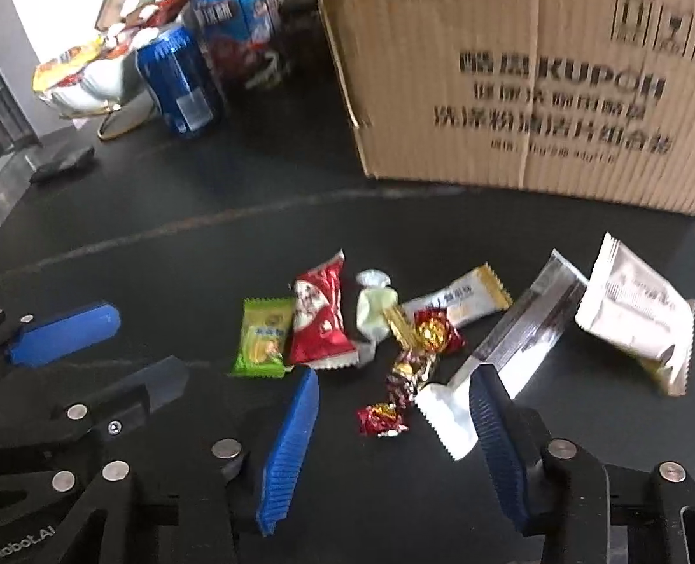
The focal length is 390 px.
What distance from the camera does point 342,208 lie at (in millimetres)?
246

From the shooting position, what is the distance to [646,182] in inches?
6.78

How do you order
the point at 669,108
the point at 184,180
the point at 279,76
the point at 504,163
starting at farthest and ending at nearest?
1. the point at 279,76
2. the point at 184,180
3. the point at 504,163
4. the point at 669,108

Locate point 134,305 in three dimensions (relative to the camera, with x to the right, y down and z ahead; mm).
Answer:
(-149, 17, 245)

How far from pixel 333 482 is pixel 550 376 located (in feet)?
0.353

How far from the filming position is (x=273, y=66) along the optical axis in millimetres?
360

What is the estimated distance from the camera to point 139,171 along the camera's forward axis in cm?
35.2

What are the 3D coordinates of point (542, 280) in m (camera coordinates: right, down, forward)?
(0.092, 0.000, 0.169)

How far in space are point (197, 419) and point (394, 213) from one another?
16.4cm

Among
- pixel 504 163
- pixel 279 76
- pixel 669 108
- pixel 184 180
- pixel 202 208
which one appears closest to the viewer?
pixel 669 108

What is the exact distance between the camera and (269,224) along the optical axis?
0.836 feet

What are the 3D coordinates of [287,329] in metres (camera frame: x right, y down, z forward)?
(-0.031, 0.024, 0.198)

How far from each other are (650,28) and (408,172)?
166 mm

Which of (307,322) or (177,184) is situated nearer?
(307,322)

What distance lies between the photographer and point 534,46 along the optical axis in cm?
13.8

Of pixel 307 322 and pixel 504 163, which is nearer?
pixel 307 322

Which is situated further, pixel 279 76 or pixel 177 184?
pixel 279 76

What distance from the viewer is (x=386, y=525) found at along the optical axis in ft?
0.457

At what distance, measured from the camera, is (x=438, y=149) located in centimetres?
21.3

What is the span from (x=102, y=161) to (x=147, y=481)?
460mm

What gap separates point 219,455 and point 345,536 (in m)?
0.097

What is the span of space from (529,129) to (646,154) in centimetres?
6.9

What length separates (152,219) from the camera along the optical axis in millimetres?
296
